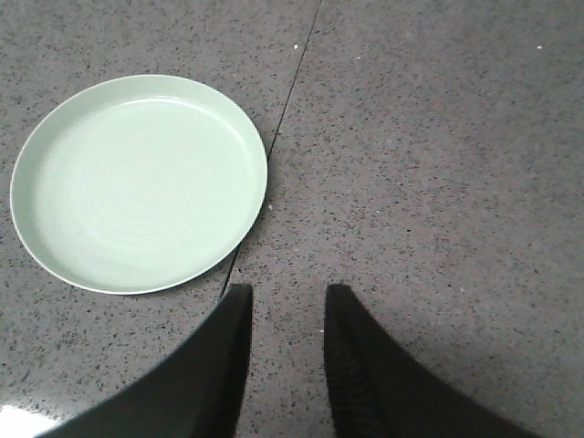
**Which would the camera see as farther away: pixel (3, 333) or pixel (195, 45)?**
pixel (195, 45)

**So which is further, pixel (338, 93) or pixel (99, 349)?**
pixel (338, 93)

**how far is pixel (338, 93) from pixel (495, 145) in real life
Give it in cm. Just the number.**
14.7

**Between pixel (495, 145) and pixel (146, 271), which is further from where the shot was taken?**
pixel (495, 145)

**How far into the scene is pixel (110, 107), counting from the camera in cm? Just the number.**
38.3

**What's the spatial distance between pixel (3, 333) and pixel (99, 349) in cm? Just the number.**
6.6

